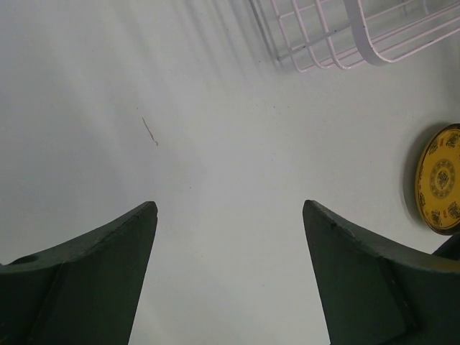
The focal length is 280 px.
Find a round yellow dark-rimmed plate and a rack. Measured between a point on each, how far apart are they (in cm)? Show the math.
Round yellow dark-rimmed plate: pixel (438, 170), depth ~ 37.9 cm
Rack: pixel (343, 34), depth ~ 30.4 cm
Gap in the image plane ~ 21.6 cm
Depth gap = 37.9 - 30.4 = 7.5 cm
Straight-line distance = sqrt(gap in the image plane**2 + depth gap**2) = sqrt(21.6**2 + 7.5**2) = 22.9 cm
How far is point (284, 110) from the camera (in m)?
0.28
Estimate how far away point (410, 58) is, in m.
0.35
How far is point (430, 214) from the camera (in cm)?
37.4
